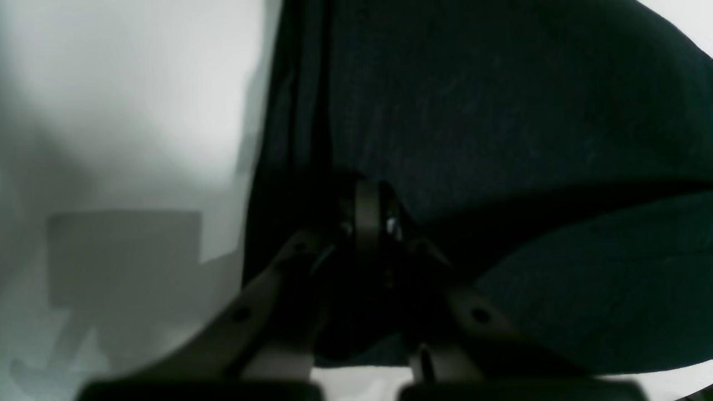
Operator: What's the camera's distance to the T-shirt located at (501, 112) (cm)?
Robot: Close to 12.4 centimeters.
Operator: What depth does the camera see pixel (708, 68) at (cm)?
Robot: It's about 13.4 centimeters away.
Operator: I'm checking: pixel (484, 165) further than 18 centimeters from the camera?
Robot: No
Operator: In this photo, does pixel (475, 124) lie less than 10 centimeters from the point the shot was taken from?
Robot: No
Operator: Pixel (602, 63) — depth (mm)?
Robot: That's 124 millimeters.
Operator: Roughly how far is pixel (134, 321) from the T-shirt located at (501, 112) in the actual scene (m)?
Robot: 0.168 meters or so.
